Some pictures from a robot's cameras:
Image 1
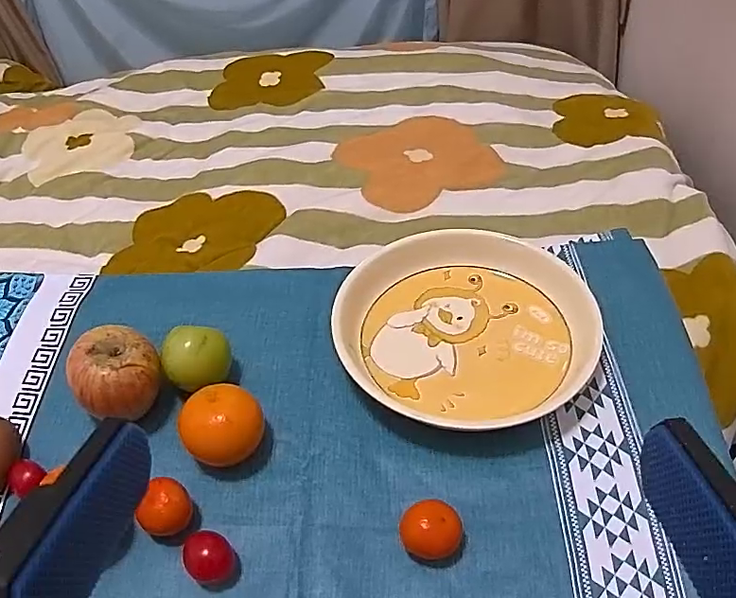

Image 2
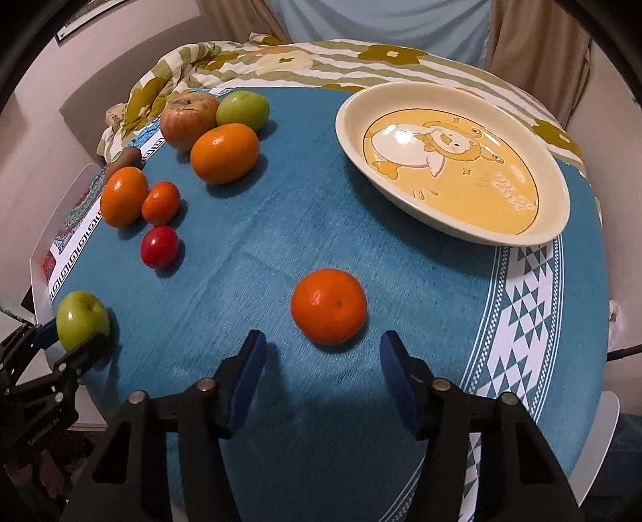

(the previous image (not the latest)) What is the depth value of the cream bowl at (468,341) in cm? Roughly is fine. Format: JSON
{"estimate_cm": 44}

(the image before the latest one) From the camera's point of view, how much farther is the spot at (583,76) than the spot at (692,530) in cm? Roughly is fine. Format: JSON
{"estimate_cm": 114}

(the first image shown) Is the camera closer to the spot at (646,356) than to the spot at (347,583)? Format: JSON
{"estimate": false}

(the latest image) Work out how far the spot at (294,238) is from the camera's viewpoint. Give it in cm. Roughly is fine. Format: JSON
{"estimate_cm": 16}

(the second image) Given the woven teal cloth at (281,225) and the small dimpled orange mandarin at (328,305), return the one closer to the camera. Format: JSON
{"estimate": "small dimpled orange mandarin"}

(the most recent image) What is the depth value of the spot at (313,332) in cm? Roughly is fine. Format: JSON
{"estimate_cm": 11}

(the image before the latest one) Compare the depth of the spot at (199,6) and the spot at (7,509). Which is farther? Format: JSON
{"estimate": "spot at (199,6)"}

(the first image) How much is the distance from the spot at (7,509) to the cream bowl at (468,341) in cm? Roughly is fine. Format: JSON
{"estimate_cm": 38}

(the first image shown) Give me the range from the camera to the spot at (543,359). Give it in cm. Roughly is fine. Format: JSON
{"estimate_cm": 42}

